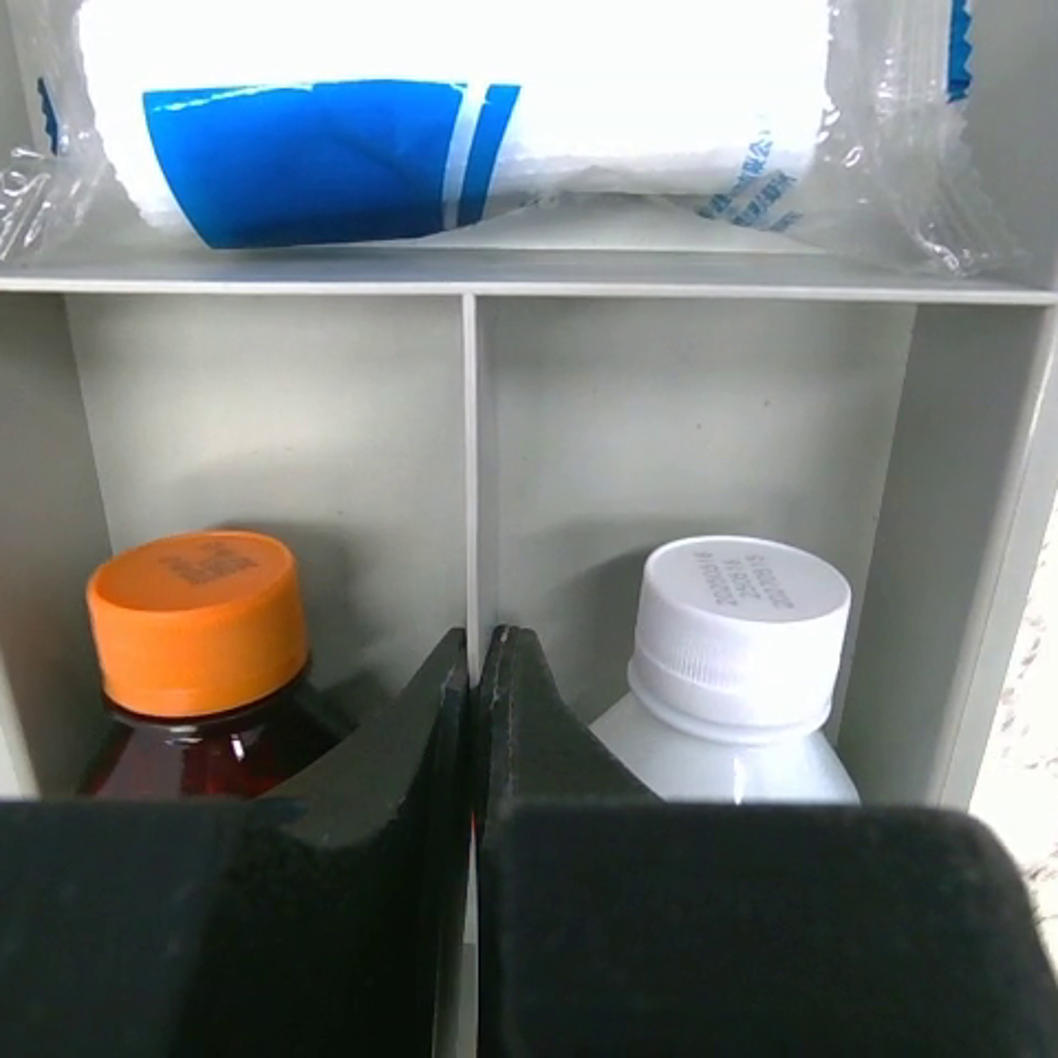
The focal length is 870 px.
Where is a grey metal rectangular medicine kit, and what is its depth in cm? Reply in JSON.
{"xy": [737, 375], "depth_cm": 17.5}
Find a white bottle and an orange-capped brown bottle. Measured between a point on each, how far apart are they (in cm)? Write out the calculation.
White bottle: at (743, 618), depth ≈ 13.3 cm
Orange-capped brown bottle: at (199, 611), depth ≈ 14.0 cm
Offset across the image ≈ 8.7 cm
Depth offset = 14.0 - 13.3 = 0.7 cm
Total distance = √(offset across the image² + depth offset²) = √(8.7² + 0.7²) = 8.7 cm
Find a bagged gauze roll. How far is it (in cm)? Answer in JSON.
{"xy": [252, 122], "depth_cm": 13.3}
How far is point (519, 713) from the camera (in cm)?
10.2
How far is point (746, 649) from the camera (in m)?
0.133
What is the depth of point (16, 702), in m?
0.159
